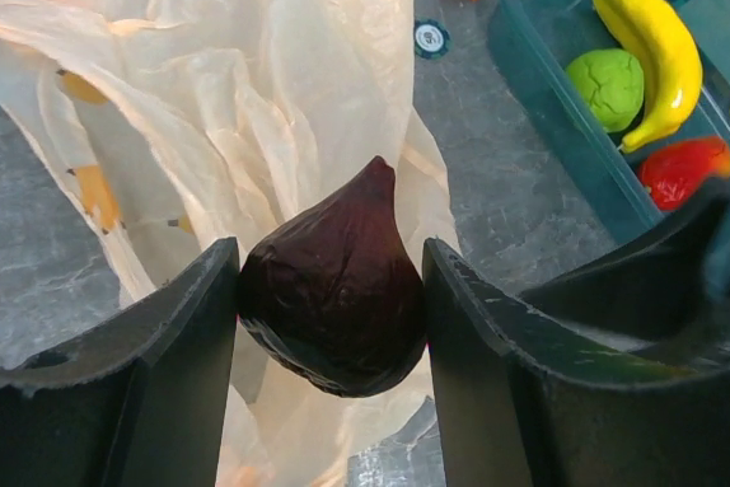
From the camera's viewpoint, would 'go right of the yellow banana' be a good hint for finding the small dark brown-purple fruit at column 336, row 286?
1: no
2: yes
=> 1
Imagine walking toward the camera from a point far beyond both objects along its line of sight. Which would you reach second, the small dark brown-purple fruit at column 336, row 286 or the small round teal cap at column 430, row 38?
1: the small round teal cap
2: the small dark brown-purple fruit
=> 2
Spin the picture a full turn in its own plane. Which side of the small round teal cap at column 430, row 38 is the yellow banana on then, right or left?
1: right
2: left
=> 1
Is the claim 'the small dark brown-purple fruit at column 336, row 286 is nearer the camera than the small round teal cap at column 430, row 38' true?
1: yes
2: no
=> 1
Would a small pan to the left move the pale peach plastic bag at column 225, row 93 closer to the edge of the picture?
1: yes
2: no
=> 2
